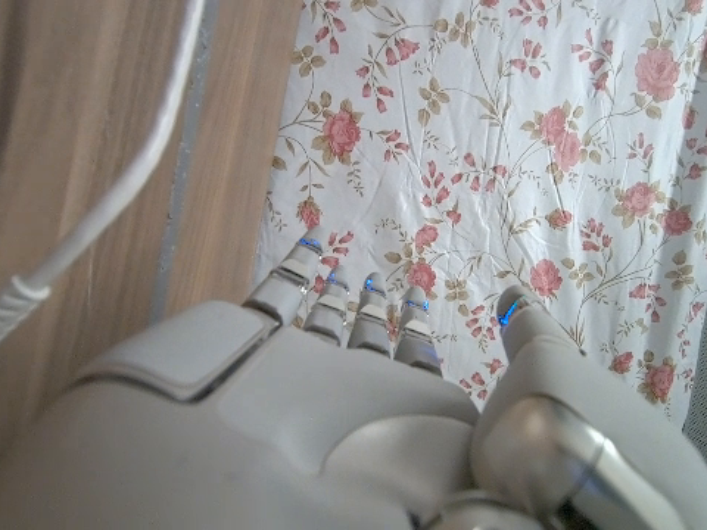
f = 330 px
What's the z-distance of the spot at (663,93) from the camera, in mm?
527 mm
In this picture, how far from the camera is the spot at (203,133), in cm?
25.7 cm
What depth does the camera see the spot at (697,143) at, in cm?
55.4 cm
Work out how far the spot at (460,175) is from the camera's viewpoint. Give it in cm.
53.1 cm
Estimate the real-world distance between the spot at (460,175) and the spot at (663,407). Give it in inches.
22.9 in
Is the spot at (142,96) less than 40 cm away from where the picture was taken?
yes
